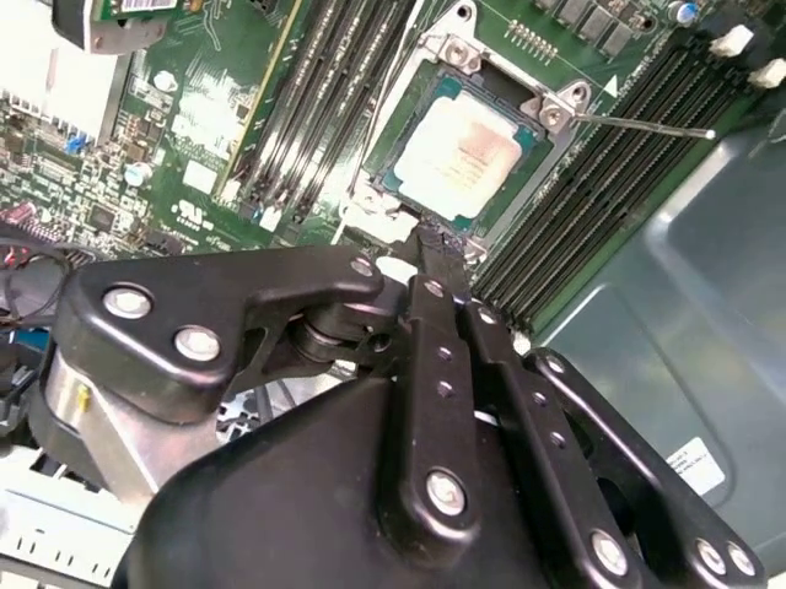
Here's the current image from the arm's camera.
(1) the cpu how wide
I need it in cm.
Solution: 4.4
(2) How far is the cpu from me, looking through this camera, in cm?
Solution: 20.2
